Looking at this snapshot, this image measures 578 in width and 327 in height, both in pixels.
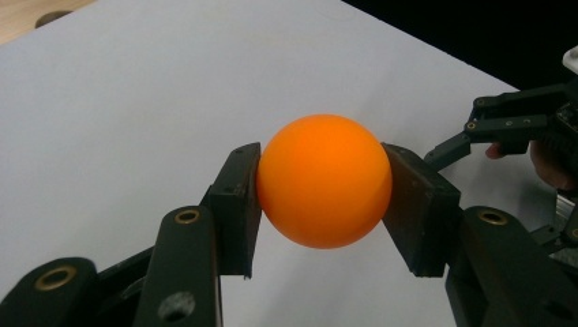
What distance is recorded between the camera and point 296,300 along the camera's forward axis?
0.196 meters

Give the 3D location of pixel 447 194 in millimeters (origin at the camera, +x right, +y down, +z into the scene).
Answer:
(39, 7, 72)

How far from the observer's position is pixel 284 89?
29.0 cm

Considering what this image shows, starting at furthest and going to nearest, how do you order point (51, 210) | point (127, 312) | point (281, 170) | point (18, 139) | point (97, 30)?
point (97, 30)
point (18, 139)
point (51, 210)
point (281, 170)
point (127, 312)

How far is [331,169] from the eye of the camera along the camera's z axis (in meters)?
0.082

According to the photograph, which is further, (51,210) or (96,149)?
(96,149)

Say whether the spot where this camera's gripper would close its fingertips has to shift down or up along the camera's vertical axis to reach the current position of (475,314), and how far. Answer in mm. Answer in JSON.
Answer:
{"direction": "down", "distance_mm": 31}

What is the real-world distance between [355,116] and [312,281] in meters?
0.160

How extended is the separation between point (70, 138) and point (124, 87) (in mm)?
62

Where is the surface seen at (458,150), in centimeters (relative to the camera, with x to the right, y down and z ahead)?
(13.3, -1.0, 23.1)

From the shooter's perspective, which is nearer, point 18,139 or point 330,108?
point 18,139

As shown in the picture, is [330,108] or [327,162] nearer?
[327,162]

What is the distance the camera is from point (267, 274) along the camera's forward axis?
0.658ft

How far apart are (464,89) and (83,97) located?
386 mm

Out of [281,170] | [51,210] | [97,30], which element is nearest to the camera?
[281,170]

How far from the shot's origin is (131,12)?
1.005 feet

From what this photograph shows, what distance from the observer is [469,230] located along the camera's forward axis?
0.067 m

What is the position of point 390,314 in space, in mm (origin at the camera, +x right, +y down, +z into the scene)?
(70, 104, 202)

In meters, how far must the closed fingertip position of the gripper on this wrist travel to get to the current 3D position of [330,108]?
0.188

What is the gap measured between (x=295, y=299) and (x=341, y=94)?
0.648ft

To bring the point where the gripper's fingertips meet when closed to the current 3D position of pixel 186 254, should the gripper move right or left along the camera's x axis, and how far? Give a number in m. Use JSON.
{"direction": "left", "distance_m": 0.031}

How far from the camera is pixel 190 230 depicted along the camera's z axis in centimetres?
6.8

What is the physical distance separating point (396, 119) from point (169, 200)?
0.223 meters

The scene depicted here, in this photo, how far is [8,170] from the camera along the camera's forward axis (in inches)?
8.03

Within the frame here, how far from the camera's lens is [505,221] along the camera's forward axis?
0.069m

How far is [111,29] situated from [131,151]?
0.486ft

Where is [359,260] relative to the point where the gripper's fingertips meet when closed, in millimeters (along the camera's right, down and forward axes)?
(42, 70, 106)
